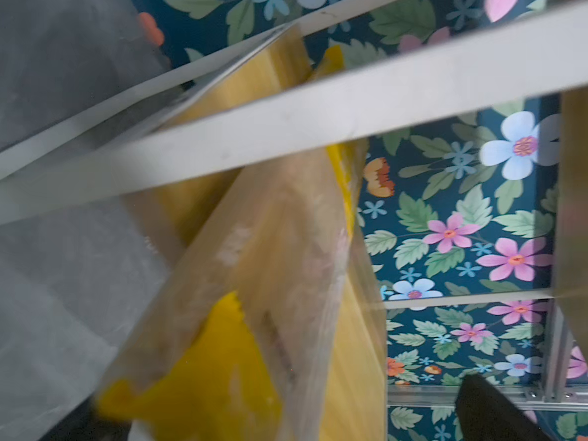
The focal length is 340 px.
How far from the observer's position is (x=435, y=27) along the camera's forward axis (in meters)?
0.31

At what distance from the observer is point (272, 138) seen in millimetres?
69

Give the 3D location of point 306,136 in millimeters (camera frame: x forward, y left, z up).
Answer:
(66, -3, 16)

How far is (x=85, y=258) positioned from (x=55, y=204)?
0.539 feet

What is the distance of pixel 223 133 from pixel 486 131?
0.39 metres

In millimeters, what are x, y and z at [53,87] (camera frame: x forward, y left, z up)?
(235, 170, 88)

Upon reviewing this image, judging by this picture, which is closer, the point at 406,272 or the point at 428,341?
the point at 406,272

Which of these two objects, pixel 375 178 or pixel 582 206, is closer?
pixel 582 206

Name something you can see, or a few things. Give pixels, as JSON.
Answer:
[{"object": "yellow clear-windowed spaghetti pack", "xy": [269, 253]}]

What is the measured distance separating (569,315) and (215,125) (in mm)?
350

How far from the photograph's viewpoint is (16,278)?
0.20 metres

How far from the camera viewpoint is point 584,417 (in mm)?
680

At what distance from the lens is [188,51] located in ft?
1.20

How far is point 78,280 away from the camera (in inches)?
9.19

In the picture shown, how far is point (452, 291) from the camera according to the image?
572 millimetres

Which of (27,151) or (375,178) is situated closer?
(27,151)

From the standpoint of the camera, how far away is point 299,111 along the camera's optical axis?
0.06 m

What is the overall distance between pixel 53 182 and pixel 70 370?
0.18 meters
